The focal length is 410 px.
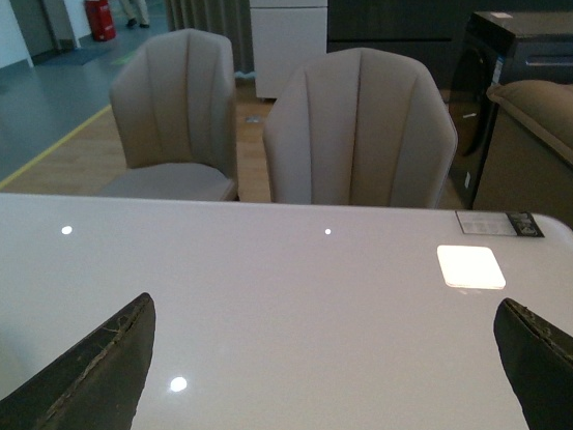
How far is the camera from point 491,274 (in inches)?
25.10

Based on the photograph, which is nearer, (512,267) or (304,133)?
(512,267)

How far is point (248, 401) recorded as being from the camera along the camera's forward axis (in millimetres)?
462

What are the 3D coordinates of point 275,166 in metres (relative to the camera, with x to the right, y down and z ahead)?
(-0.028, -0.118, 1.004)

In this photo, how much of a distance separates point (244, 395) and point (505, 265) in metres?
0.457

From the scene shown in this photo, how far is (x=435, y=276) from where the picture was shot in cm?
63.6

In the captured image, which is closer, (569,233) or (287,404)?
(287,404)

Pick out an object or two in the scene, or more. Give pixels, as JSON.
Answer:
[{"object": "brown sofa", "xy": [555, 141]}]

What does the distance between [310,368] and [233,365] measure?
94 millimetres

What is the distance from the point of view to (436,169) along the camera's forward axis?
37.84 inches

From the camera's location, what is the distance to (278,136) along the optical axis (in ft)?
3.234

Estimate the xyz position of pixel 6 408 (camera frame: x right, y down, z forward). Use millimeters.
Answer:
(-44, 30, 64)

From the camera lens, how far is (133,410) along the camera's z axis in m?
0.089

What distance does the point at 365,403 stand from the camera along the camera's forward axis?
17.95 inches

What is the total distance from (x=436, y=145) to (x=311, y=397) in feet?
2.247

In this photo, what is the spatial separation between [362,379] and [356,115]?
0.701m

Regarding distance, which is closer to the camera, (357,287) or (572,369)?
(572,369)

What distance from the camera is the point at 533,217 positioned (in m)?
0.769
